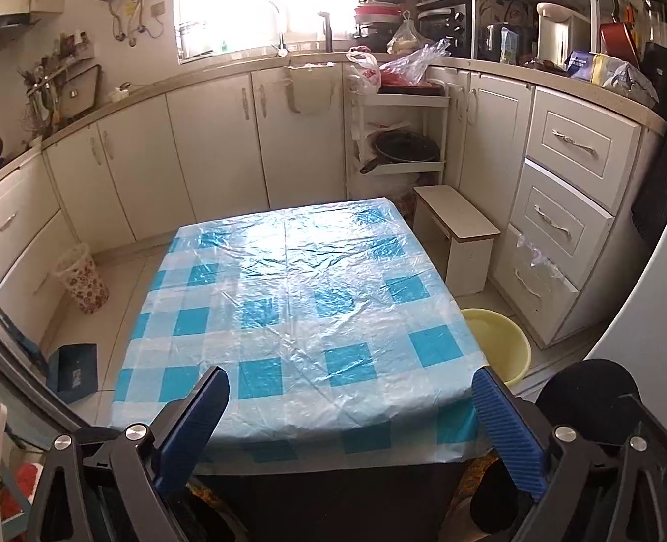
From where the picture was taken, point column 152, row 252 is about 1355 mm away.
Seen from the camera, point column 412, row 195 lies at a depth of 1231 mm.
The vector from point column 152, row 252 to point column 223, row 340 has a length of 1259 mm.
